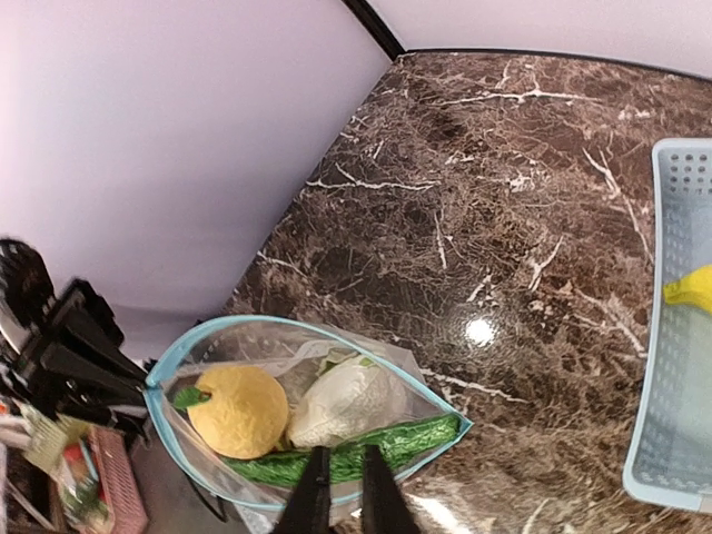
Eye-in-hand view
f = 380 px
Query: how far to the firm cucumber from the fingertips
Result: ~10.8 cm.
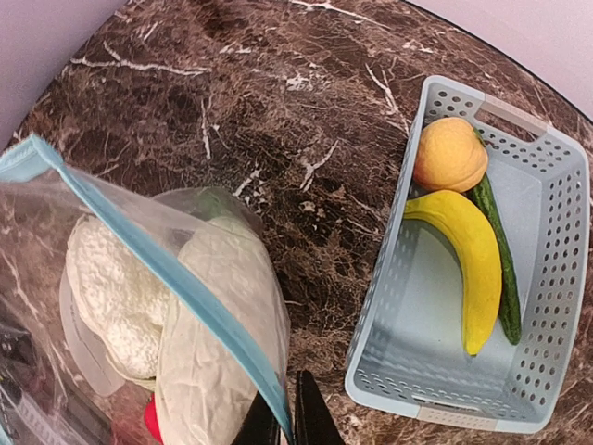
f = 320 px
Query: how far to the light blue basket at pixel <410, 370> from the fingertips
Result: ~23.7 cm.
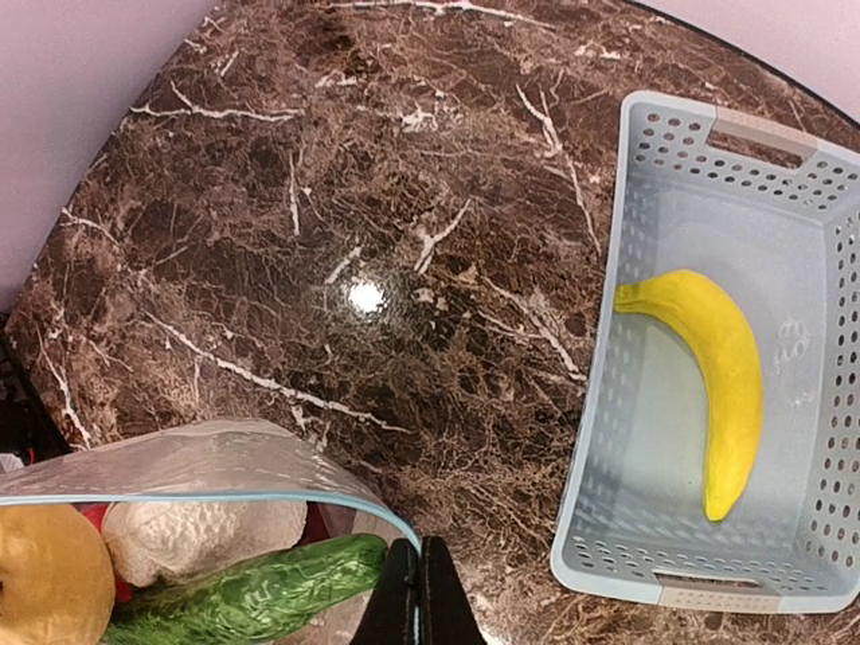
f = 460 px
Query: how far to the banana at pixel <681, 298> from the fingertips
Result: ~22.5 cm.
